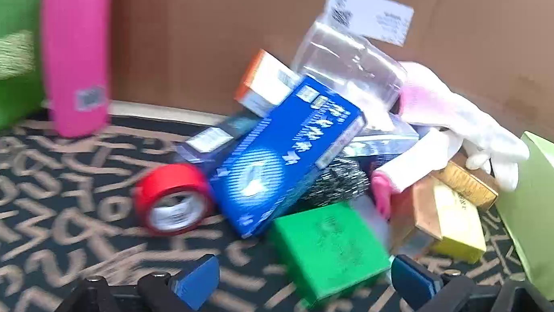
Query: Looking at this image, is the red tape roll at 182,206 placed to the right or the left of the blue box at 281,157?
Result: left
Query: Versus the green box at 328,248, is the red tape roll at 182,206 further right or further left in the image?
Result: left
